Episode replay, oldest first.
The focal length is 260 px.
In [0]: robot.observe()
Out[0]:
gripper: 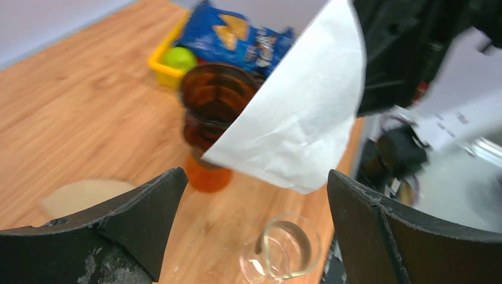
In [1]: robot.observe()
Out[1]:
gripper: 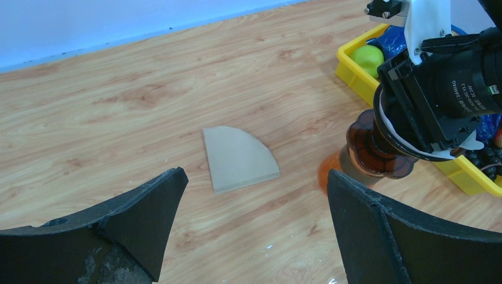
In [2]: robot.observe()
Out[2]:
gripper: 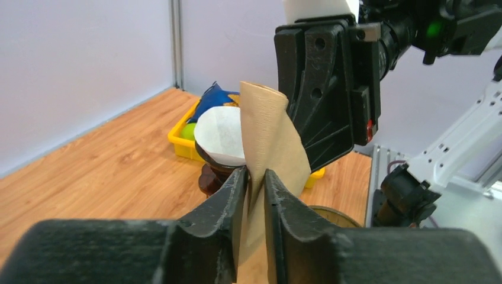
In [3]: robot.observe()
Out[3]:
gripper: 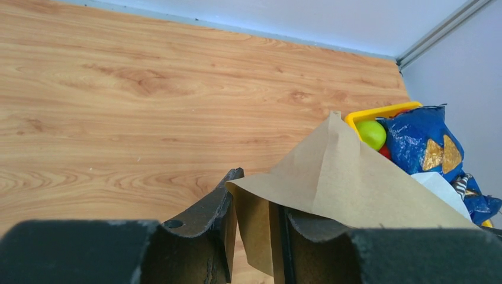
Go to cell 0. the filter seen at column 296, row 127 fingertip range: 1.8 inches.
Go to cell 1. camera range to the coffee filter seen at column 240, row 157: 17.1 inches.
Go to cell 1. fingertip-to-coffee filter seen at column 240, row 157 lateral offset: Left: 1.0 inches.
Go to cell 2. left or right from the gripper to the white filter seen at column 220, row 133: Left.
